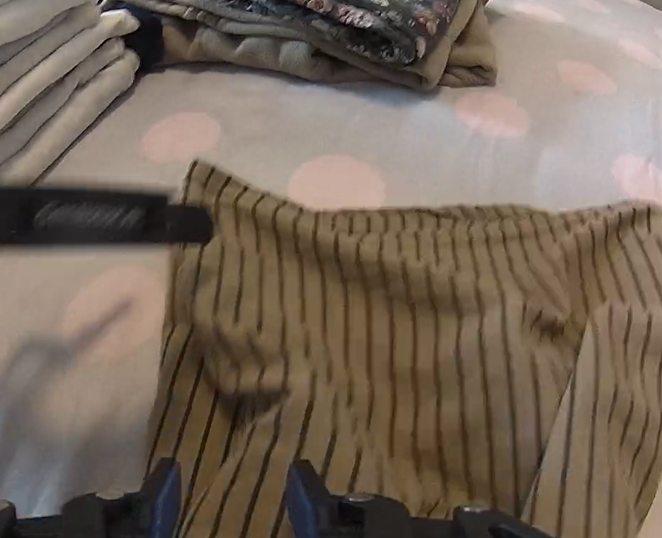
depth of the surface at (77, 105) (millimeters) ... 426
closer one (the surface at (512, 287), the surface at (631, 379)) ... surface at (631, 379)
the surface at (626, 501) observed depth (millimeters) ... 189
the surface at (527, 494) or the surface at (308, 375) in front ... surface at (527, 494)
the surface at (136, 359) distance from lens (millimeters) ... 280
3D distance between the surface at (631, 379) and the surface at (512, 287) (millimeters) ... 86
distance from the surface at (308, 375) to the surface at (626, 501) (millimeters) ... 158
